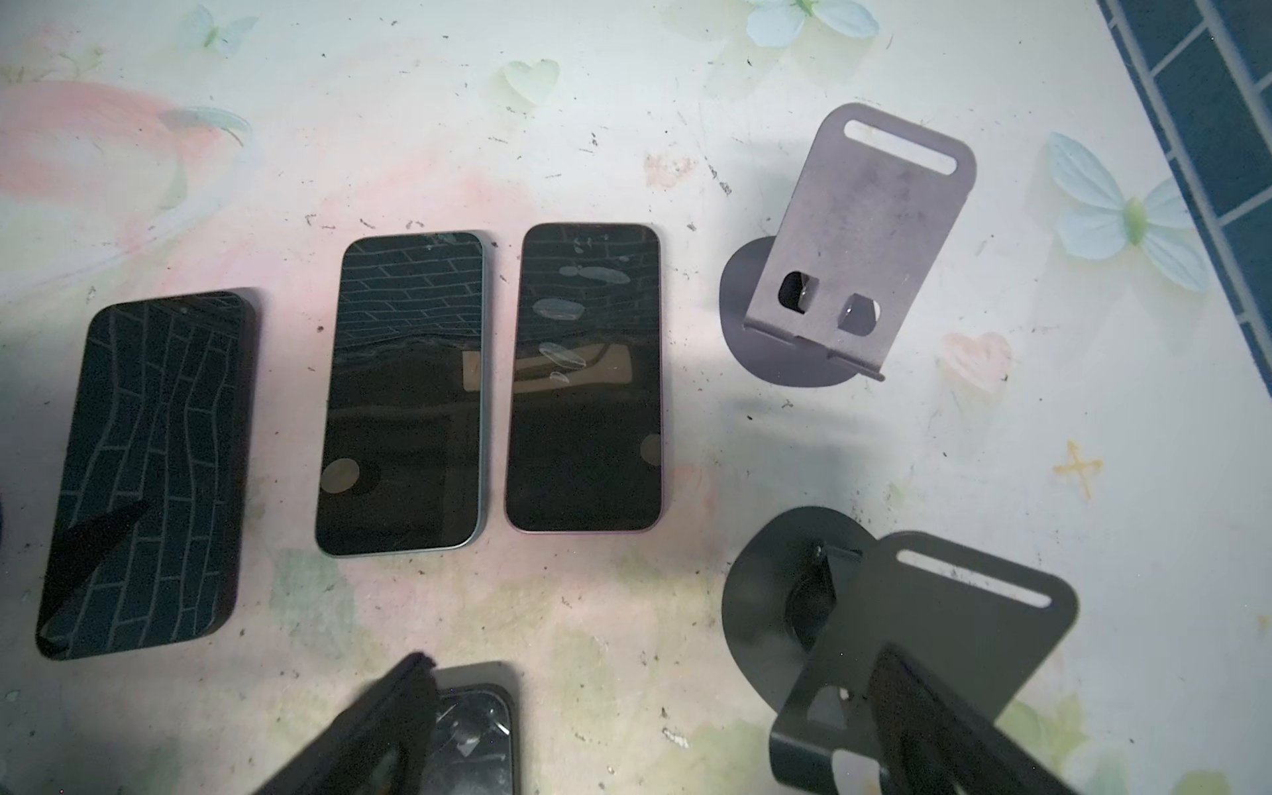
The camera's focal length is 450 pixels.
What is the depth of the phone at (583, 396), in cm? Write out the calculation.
Actual size: about 14.6 cm
Edge pixels: (583, 224), (583, 531)
Size in pixels = 531 - 224 = 307 px
Distance from the camera = focal length * actual size / size in pixels = 450 * 14.6 / 307 = 21.4 cm
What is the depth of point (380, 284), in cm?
22.3
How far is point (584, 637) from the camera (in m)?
0.192
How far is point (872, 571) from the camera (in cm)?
12.2
